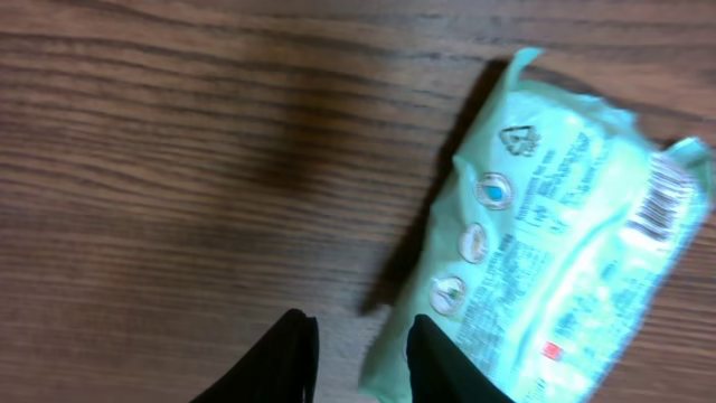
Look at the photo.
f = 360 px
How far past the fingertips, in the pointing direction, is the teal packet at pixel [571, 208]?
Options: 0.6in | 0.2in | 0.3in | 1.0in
1.0in
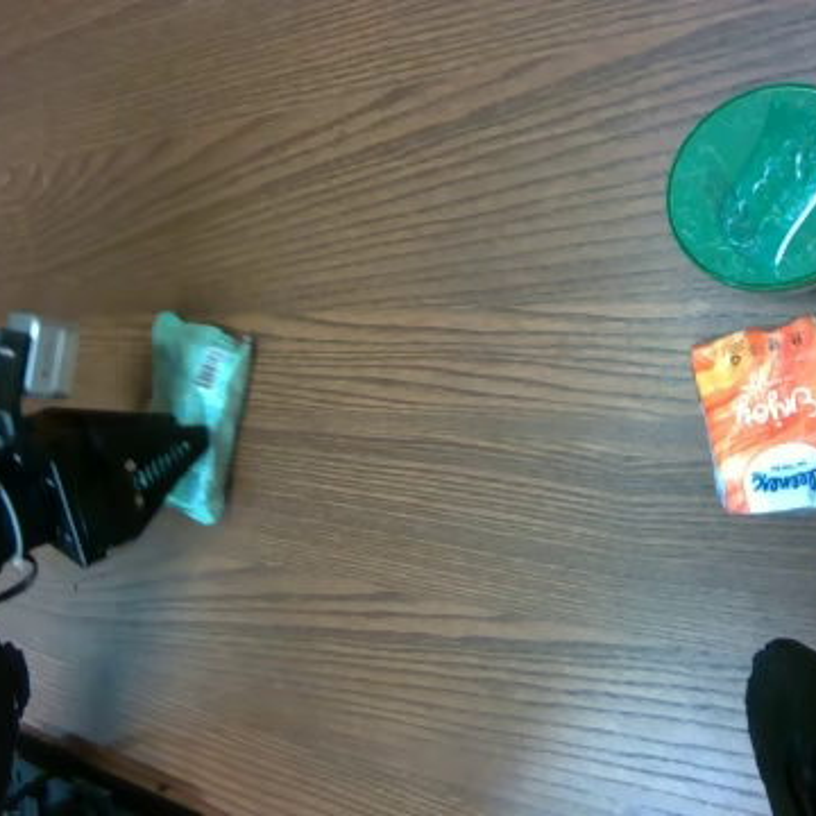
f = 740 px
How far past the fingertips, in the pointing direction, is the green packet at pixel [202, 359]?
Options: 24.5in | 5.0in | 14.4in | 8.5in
14.4in
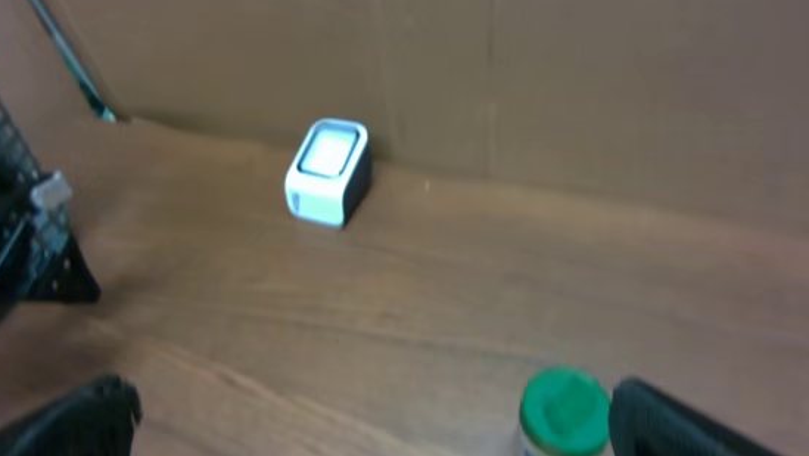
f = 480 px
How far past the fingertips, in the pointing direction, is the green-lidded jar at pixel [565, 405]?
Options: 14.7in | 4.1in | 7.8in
7.8in
